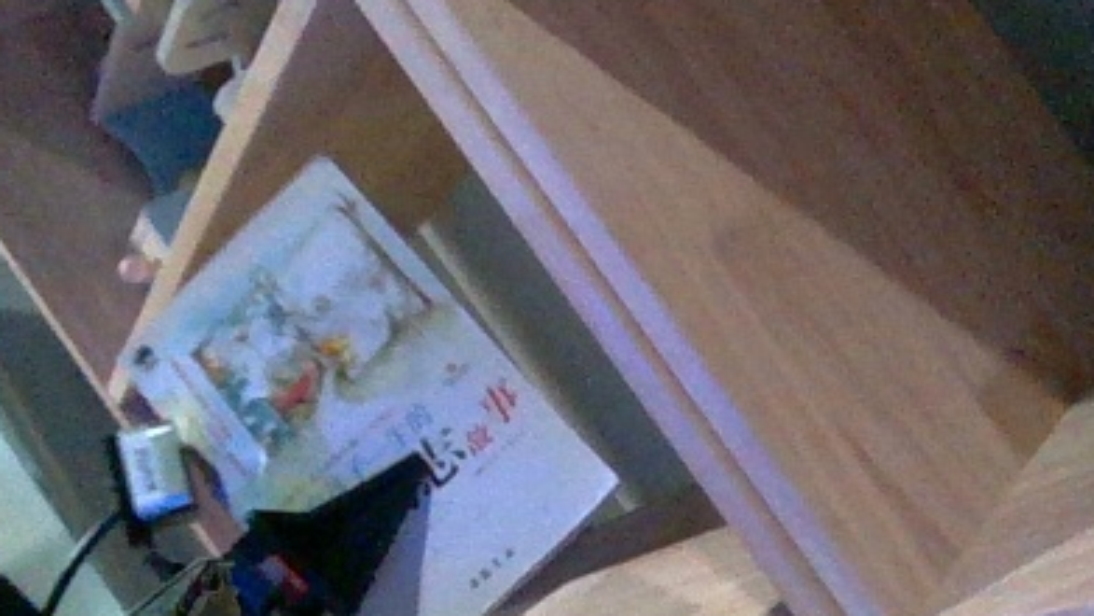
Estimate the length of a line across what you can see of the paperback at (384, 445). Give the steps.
Physical size ≈ 20.6 cm
Edges: (211, 264), (516, 584)
Apparent size = sqrt((516 - 211)^2 + (584 - 264)^2) = 442 px
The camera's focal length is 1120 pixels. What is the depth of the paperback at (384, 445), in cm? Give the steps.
Depth = focal length * physical size / apparent size = 1120 * 20.6 / 442 = 52.2 cm
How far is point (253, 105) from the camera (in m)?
0.495
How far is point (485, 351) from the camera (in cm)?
48.8
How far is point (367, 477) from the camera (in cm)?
49.2
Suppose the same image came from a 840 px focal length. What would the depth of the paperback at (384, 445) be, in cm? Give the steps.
Depth = focal length * physical size / apparent size = 840 * 20.6 / 442 = 39.1 cm
